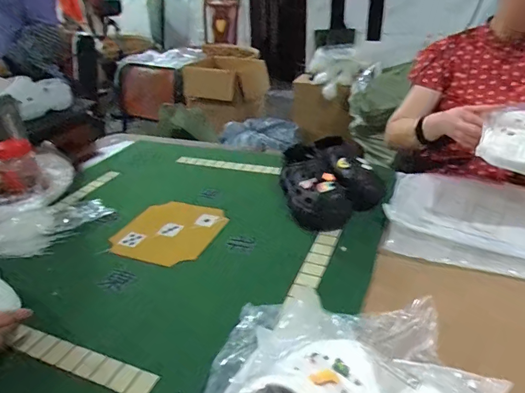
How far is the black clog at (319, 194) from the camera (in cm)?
90.3
